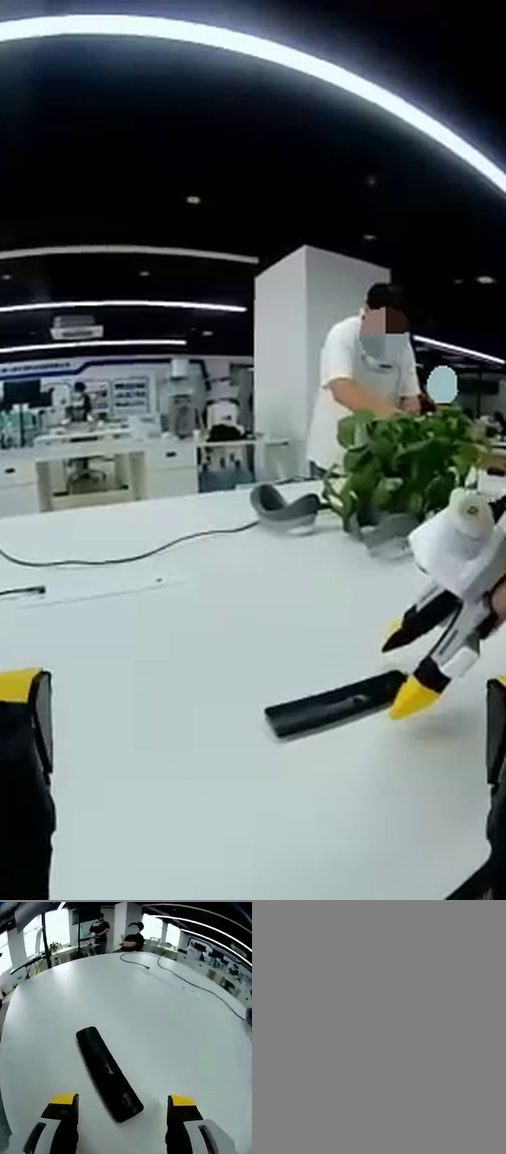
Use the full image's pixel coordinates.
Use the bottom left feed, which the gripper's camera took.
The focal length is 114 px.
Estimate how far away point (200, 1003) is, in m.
0.290
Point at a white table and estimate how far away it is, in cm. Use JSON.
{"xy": [164, 1009], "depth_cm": 24.8}
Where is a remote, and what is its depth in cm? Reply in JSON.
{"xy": [108, 1074], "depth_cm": 13.8}
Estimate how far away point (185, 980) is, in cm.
40.9
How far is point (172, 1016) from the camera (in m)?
0.234
